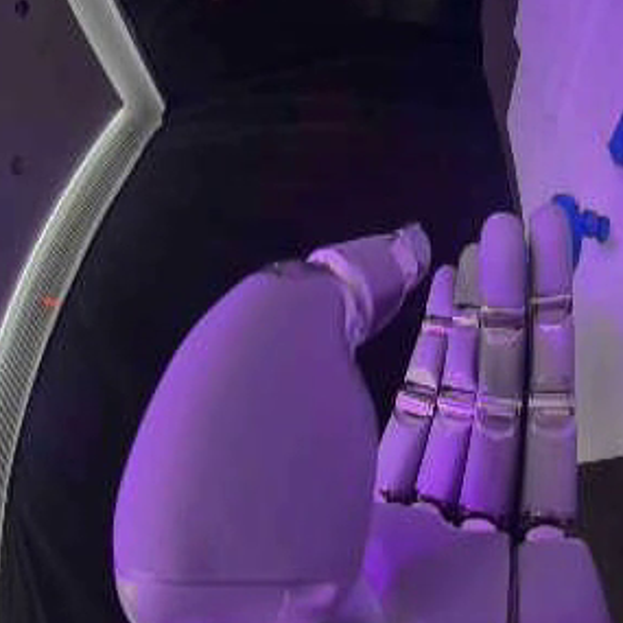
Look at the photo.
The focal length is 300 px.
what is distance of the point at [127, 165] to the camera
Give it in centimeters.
around 119.3 cm
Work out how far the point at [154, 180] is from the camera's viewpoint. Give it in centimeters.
around 109.1 cm
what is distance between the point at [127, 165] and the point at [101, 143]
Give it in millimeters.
around 151 mm
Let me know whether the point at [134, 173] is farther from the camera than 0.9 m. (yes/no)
yes
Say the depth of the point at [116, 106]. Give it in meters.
around 1.113 m
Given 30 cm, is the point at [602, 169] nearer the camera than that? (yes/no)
yes
